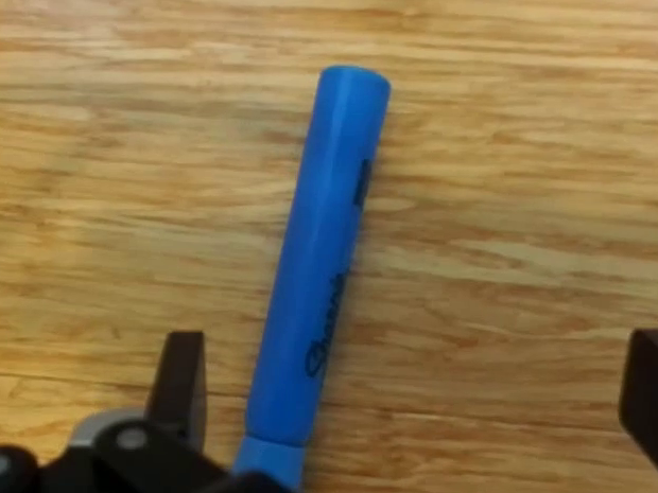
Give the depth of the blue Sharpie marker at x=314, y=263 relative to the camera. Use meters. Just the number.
0.183

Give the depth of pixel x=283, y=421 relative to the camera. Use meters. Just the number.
0.179

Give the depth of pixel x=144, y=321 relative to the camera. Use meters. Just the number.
0.201

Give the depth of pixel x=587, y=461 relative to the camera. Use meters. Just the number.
0.189

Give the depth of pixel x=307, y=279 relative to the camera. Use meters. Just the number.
0.183

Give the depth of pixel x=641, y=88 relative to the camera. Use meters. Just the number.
0.207

